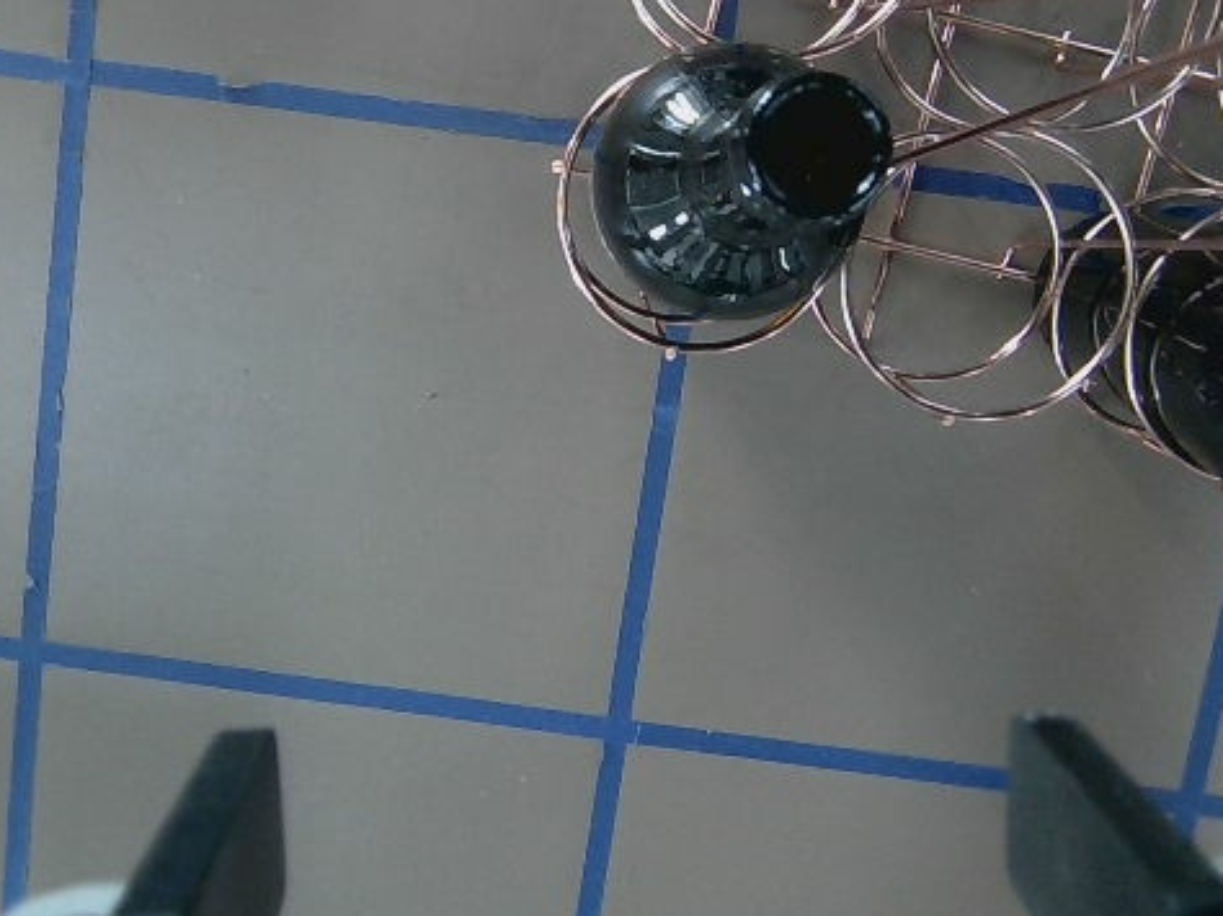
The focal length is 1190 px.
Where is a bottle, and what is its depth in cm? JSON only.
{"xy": [739, 158], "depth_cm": 21.0}
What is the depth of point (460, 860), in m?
0.502
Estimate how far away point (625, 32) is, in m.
0.455
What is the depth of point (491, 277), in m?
0.468
